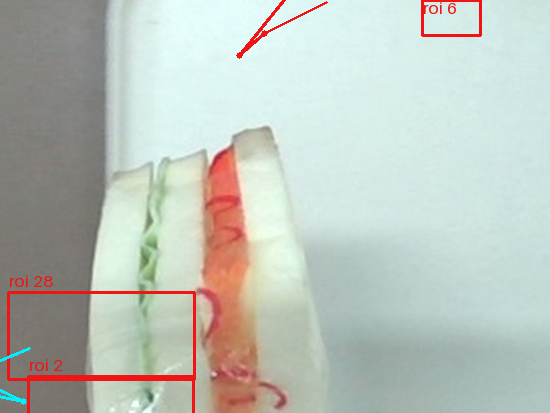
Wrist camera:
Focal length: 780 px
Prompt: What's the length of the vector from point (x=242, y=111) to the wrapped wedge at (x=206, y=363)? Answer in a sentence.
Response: I get 25.5 centimetres.

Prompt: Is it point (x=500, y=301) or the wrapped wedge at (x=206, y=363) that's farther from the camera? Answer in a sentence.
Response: The more distant is point (x=500, y=301).

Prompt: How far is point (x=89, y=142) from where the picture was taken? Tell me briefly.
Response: 38.6 centimetres from the camera.

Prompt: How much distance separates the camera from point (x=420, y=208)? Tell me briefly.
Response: 38.6 centimetres from the camera.

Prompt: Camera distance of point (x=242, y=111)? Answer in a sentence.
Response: It's 38.4 centimetres away.

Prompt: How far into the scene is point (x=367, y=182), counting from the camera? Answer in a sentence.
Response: It's roughly 38.6 centimetres from the lens.

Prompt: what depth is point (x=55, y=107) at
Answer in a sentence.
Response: Point (x=55, y=107) sits about 38.6 centimetres away.

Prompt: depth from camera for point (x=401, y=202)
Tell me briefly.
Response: Approximately 38.6 centimetres.

